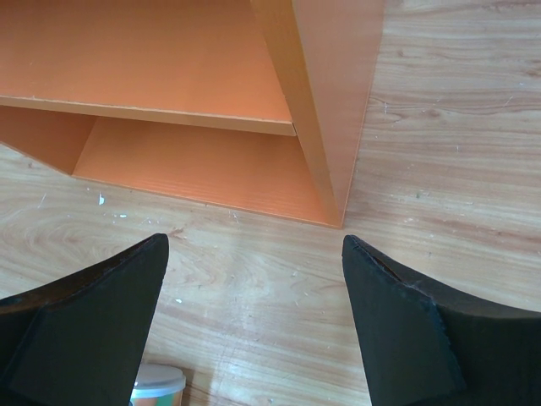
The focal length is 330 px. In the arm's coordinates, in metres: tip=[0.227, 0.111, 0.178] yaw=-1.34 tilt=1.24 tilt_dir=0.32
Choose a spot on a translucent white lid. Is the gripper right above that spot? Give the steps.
Translucent white lid: at (156, 381)
Spot straight below the gripper: (307, 284)
Offset right in the image ≈ -0.117 m
Offset up in the image ≈ -0.078 m
Image right, in the arm's axes = (cos(yaw), sin(yaw)) = (cos(-1.34), sin(-1.34)) = (0.229, -0.973)
Image up, in the arm's axes = (-sin(yaw), cos(yaw)) = (0.973, 0.229)
Move = offset right × image right + offset up × image up = -0.117 × (0.229, -0.973) + (-0.078) × (0.973, 0.229) = (-0.103, 0.096) m
New position = tip + move = (0.227, 0.111) + (-0.103, 0.096) = (0.124, 0.207) m
Distance to move = √((-0.103)² + 0.096²) = 0.141 m
Lined up (within 0.02 m)? 0.141 ≥ 0.02, so no
